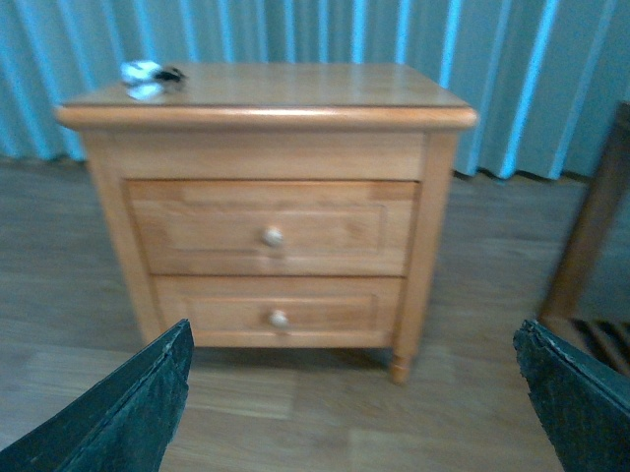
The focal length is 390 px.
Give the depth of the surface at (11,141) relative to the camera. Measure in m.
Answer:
1.673 meters
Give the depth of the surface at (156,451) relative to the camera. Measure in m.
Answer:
0.081 meters
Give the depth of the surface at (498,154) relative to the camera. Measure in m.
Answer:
1.519 meters
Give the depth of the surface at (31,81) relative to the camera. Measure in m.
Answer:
1.511 meters
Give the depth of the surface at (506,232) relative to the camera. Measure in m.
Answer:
1.182 meters
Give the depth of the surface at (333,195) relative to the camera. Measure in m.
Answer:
0.498 meters
